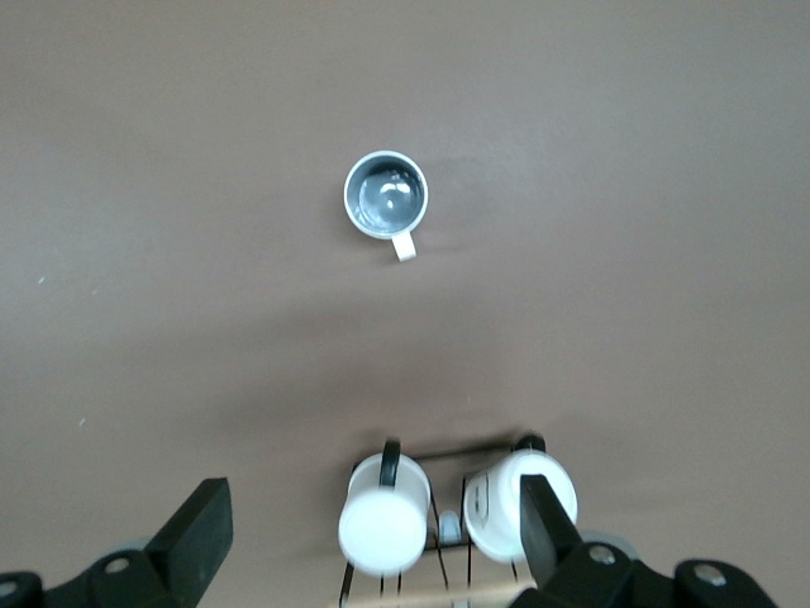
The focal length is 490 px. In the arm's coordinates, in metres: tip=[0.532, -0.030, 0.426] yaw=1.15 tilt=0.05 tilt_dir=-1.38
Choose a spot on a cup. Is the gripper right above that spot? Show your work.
Cup: pixel (384, 518)
Going straight down, the gripper lands at: (410, 304)
Error right in the image ≈ -0.022 m
Error up in the image ≈ -0.187 m
Image right, in the arm's axes = (cos(yaw), sin(yaw)) = (cos(1.15), sin(1.15)) = (0.408, 0.913)
Image up, in the arm's axes = (-sin(yaw), cos(yaw)) = (-0.913, 0.408)
Move = error right * image right + error up * image up = -0.022 * (0.408, 0.913) + (-0.187) * (-0.913, 0.408) = (0.162, -0.096) m
New position = tip + move = (0.532, -0.030) + (0.162, -0.096) = (0.694, -0.126) m
Distance to move = sqrt(0.162^2 + (-0.096)^2) = 0.188 m
Lined up (within 0.02 m)? 0.188 >= 0.02, so no
